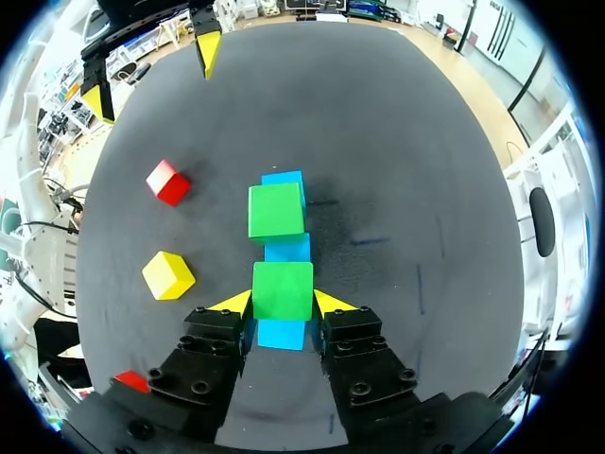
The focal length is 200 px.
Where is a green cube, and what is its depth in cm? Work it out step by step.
Location: (283, 287)
Edges: (251, 290), (313, 292)
Size in the image = √((313 − 251)² + (292 − 290)²) = 62 px
Actual size ≈ 2.8 cm
Depth = focal length × actual size / size in the image = 200 × 2.8 / 62 = 9.0 cm
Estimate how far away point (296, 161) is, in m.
0.182
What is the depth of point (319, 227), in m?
0.162
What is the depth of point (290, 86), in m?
0.216
